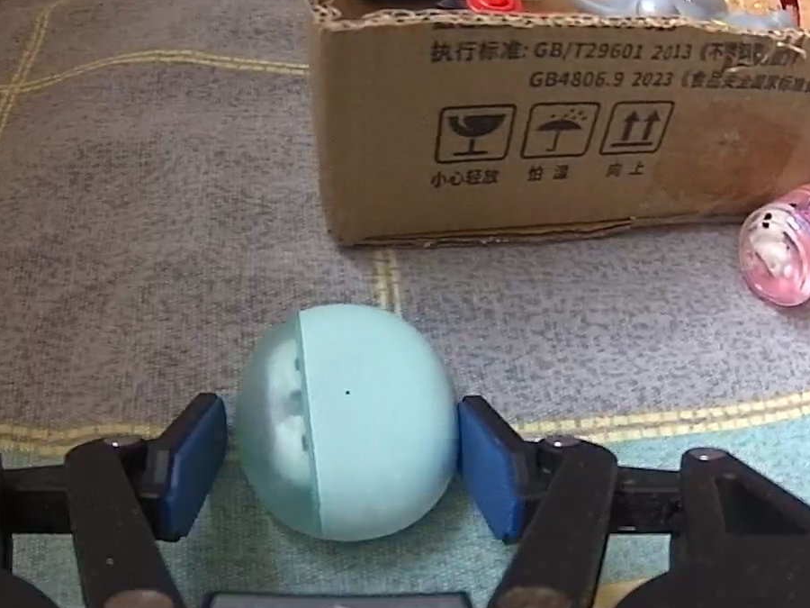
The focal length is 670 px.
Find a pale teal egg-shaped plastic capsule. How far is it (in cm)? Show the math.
Position in the image: (346, 420)
Endpoints: (234, 422), (456, 422)
Apparent size = 456 - 234 = 222 px
Physical size ≈ 4.8 cm
Distance = focal length * physical size / apparent size = 670 * 4.8 / 222 = 14.5 cm
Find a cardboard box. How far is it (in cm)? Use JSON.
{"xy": [451, 123], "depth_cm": 16.7}
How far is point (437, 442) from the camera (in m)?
0.13
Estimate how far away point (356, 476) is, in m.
0.13
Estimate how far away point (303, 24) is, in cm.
27.7
